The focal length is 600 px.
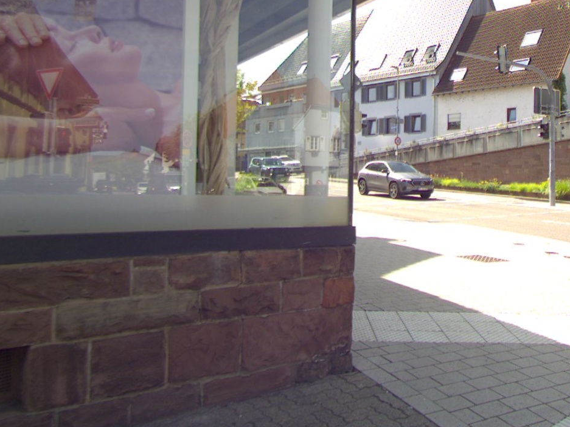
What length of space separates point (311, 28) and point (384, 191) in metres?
22.7

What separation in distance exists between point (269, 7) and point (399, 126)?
39.4 meters

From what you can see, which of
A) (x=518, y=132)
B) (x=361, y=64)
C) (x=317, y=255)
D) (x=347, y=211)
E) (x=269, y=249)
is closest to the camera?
(x=317, y=255)

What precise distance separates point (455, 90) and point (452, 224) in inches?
1230

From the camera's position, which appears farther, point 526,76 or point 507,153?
point 526,76

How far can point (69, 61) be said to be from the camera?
12.1 feet

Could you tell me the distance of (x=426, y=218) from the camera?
56.1ft

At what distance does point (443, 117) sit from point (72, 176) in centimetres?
4390

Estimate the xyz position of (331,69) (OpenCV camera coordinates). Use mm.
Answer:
(4677, -13555, 57998)

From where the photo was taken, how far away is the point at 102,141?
3403mm

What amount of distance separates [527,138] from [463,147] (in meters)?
4.82

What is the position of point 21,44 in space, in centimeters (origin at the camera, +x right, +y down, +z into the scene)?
(-147, -93, 356)

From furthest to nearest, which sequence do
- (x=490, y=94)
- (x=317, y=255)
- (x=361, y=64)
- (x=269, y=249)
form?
(x=361, y=64) > (x=490, y=94) > (x=269, y=249) > (x=317, y=255)

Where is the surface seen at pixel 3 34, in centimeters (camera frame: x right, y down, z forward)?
(-154, -96, 349)

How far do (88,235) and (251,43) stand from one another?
5.20m

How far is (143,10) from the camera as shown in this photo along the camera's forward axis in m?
3.86

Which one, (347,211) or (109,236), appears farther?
(347,211)

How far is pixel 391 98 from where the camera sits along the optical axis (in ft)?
163

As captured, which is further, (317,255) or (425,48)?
(425,48)

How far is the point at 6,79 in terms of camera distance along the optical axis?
3.54 m

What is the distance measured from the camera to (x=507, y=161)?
35216mm

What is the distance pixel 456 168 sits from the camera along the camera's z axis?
3867 centimetres

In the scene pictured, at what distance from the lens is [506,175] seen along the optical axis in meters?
35.3
